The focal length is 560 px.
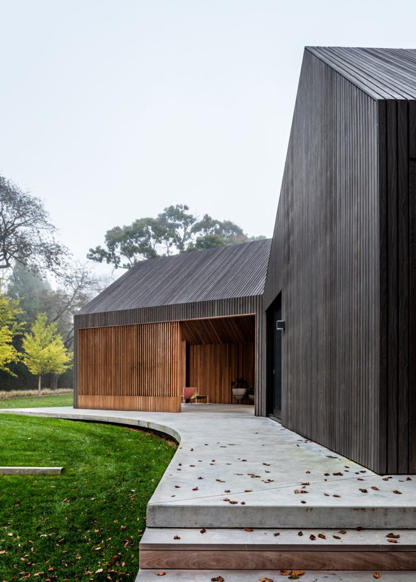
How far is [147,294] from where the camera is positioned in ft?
50.9

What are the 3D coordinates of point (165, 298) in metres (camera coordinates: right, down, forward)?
(-1.11, 0.20, 14.53)

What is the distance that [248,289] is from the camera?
12.7 m

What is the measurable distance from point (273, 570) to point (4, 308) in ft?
73.9

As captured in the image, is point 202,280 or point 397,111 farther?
point 202,280

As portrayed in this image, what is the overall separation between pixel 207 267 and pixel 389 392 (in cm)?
1134

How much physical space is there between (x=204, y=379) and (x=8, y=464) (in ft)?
35.0

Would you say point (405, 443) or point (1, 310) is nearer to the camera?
point (405, 443)

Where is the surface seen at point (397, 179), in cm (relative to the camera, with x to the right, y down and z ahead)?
(160, -94, 470)

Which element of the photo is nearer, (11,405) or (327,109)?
(327,109)

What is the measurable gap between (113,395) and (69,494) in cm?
854

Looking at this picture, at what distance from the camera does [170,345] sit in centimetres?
1361

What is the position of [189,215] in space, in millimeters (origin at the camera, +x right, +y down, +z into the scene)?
(-1430, -5916, 43344)

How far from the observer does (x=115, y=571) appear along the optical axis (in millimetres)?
4410

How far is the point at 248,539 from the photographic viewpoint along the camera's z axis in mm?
3307

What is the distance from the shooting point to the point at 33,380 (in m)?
29.2

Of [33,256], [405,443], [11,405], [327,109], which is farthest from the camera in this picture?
[33,256]

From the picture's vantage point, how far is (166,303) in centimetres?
1415

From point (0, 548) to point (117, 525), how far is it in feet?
3.51

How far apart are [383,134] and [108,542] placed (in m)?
4.30

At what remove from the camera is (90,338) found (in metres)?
15.7

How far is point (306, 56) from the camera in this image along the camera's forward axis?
771cm

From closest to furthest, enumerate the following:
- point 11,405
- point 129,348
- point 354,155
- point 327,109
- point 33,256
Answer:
point 354,155 → point 327,109 → point 129,348 → point 11,405 → point 33,256
